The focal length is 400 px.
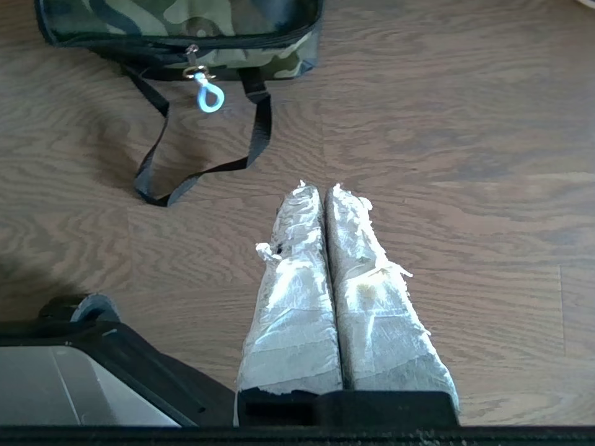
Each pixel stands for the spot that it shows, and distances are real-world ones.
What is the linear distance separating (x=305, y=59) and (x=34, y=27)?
1.382ft

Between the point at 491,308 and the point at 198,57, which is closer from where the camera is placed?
the point at 198,57

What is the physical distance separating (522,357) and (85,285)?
2.142 ft

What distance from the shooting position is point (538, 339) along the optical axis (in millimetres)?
565

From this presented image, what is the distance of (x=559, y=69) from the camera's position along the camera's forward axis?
55.3 centimetres

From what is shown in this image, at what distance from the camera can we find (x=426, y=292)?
57.2cm

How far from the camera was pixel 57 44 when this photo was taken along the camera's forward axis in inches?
16.91

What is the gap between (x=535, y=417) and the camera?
56.7 centimetres

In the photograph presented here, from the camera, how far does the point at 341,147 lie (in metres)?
0.57

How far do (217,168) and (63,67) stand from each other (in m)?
0.29

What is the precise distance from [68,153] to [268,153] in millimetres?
307

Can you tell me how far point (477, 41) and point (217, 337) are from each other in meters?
0.57

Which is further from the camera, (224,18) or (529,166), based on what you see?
(529,166)

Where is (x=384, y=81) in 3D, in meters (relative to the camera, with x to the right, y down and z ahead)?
(0.123, -0.201, 0.568)

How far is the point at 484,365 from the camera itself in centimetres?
57.1

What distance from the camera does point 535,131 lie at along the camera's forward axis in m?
0.56

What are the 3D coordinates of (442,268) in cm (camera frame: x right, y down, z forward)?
(20.6, 6.5, 56.9)

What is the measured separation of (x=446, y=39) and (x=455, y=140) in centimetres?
14.3

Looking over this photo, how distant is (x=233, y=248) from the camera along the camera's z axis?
586 millimetres

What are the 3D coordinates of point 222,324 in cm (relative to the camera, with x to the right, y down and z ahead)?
(-11.3, 15.3, 59.1)

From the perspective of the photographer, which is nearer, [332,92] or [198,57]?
[198,57]
